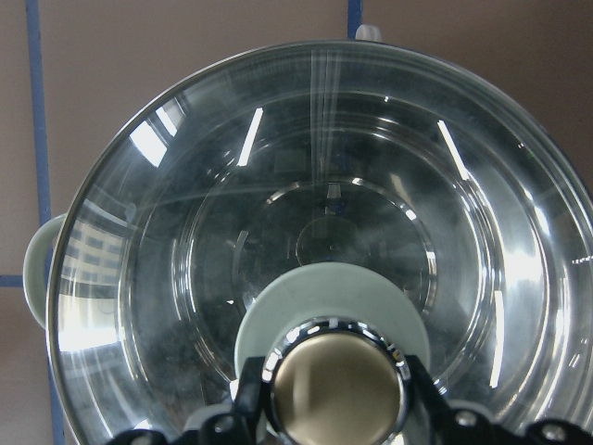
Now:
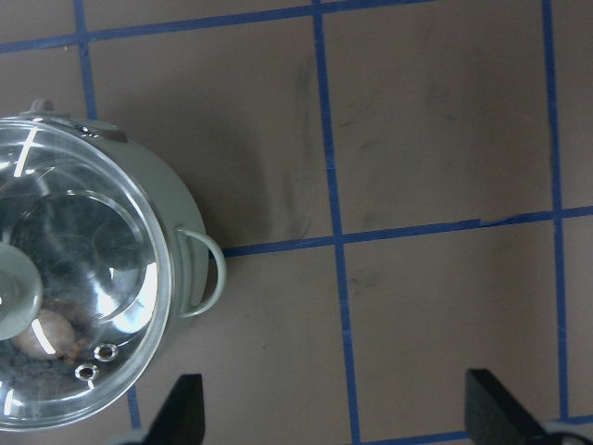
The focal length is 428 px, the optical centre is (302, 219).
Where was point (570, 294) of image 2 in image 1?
out of view
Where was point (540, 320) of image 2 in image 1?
out of view
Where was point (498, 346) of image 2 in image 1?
out of view
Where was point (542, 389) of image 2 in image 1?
out of view
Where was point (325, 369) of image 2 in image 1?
out of view
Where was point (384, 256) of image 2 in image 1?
out of view
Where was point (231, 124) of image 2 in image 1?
[560, 104]
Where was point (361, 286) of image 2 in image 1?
out of view
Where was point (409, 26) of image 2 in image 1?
out of view
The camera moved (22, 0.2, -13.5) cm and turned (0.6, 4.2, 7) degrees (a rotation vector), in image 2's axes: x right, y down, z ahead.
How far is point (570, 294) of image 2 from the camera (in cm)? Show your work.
In image 1: out of view, so can't triangulate
Depth ≈ 46.4 cm
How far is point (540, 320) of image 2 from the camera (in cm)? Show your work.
In image 1: out of view, so can't triangulate
Depth ≈ 46.6 cm
